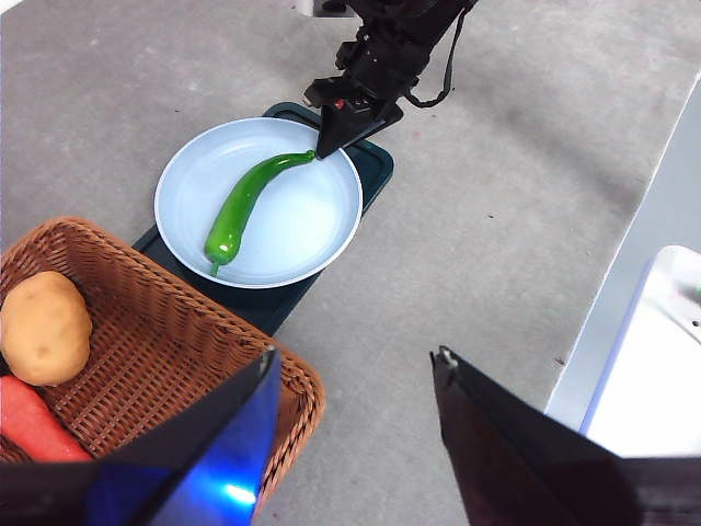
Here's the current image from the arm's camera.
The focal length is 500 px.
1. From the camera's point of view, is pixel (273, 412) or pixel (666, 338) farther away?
pixel (666, 338)
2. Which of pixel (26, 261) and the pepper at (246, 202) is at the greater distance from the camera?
pepper at (246, 202)
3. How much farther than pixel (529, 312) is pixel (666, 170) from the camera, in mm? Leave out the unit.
93
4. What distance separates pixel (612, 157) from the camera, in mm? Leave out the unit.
572
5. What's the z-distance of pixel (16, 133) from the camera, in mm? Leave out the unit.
547
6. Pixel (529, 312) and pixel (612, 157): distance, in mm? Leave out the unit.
232
